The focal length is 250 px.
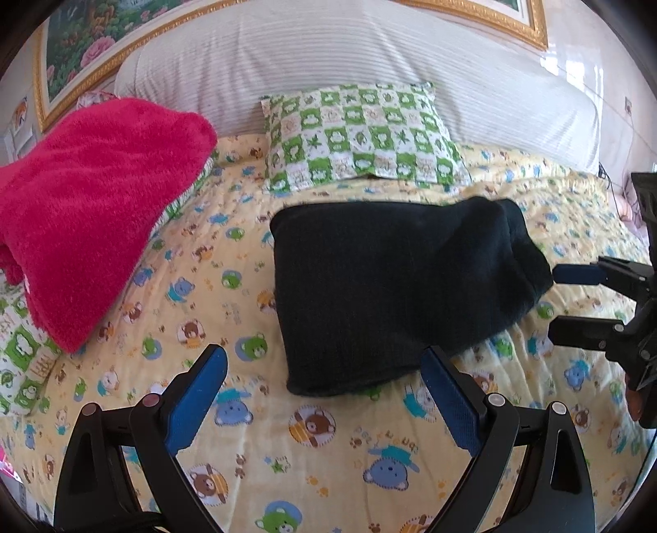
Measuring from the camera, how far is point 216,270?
0.854 feet

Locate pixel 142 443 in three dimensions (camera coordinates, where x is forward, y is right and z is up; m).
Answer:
(0.044, -0.050, -0.046)

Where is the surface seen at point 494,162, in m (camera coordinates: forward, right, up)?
(0.407, 0.364, 0.240)

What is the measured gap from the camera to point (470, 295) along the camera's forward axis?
0.525 ft

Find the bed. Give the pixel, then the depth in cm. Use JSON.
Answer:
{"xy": [337, 463], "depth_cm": 12.6}

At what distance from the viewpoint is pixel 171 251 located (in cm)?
29.4

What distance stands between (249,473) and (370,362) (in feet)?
0.355

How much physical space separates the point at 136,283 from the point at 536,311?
0.463m

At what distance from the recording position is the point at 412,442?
13.2cm

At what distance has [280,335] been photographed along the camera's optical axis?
203 millimetres

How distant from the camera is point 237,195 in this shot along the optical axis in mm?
384

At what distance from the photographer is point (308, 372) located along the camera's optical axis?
130 millimetres

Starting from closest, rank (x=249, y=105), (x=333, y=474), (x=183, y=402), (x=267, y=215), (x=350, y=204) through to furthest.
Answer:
(x=183, y=402) → (x=333, y=474) → (x=350, y=204) → (x=267, y=215) → (x=249, y=105)

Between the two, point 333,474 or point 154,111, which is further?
point 154,111

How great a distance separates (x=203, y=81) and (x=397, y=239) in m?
0.511

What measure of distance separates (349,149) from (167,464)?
0.411m

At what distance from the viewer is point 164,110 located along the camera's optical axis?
302 mm

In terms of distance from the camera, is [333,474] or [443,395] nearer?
[443,395]
